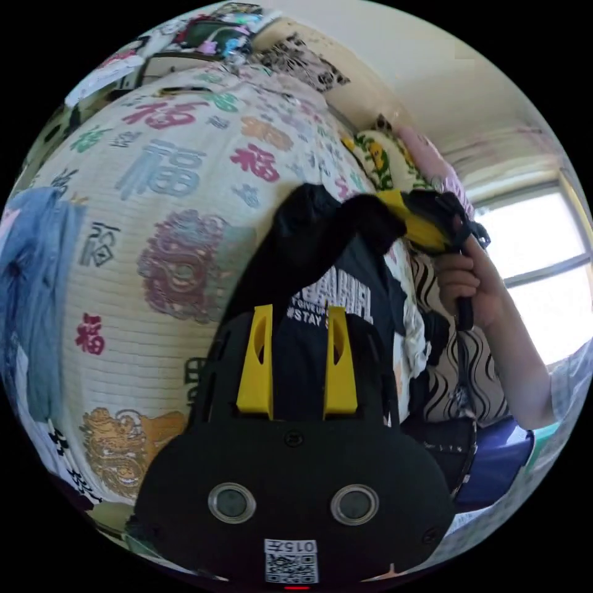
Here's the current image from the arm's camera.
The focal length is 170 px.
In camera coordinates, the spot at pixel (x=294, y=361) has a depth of 37.4 cm.
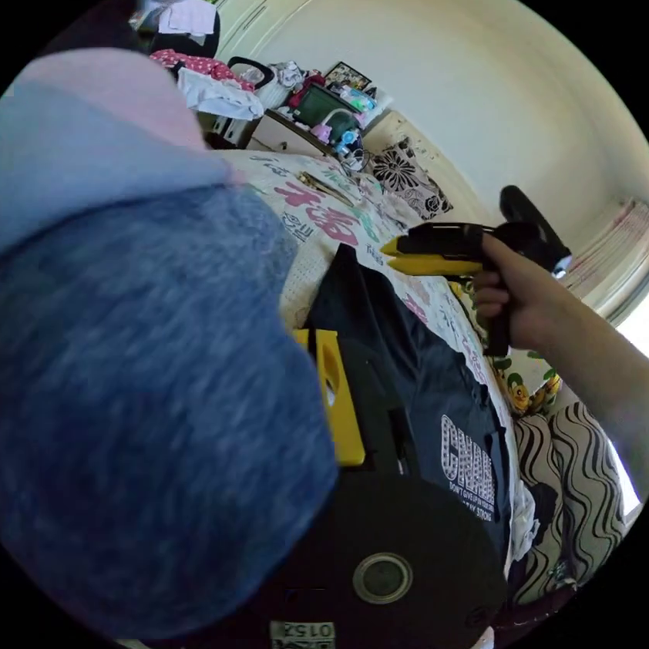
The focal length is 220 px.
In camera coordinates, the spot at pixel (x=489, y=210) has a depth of 173.3 cm.
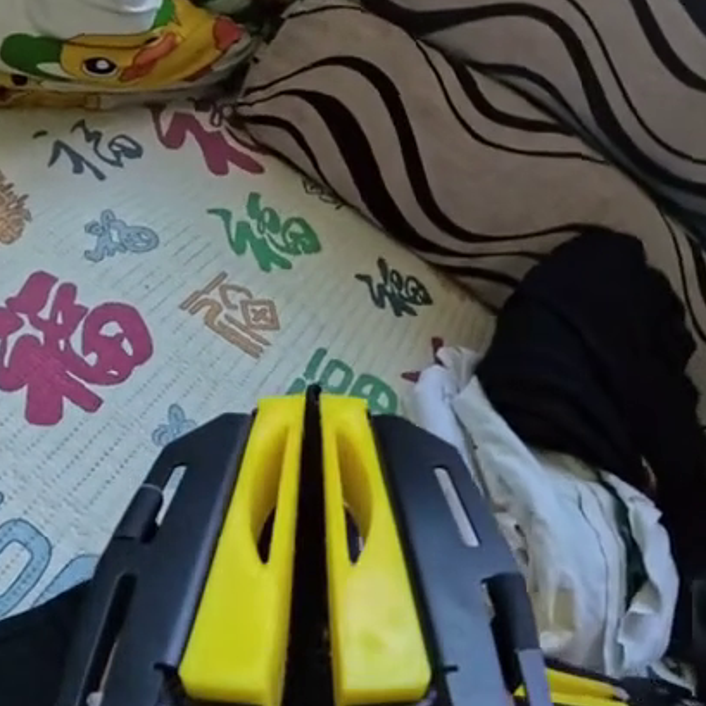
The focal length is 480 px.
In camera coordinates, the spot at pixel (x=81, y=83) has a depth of 55.1 cm.
